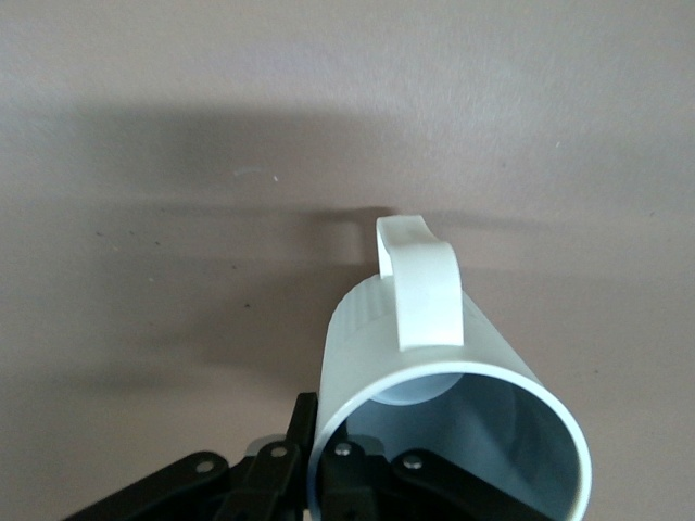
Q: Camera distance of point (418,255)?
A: 11.6 cm.
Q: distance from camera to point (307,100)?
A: 17.7 cm.
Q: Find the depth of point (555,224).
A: 19.4 cm.
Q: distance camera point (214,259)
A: 19.8 cm.
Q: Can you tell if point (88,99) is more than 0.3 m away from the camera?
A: Nope.
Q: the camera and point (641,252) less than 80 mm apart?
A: Nope.
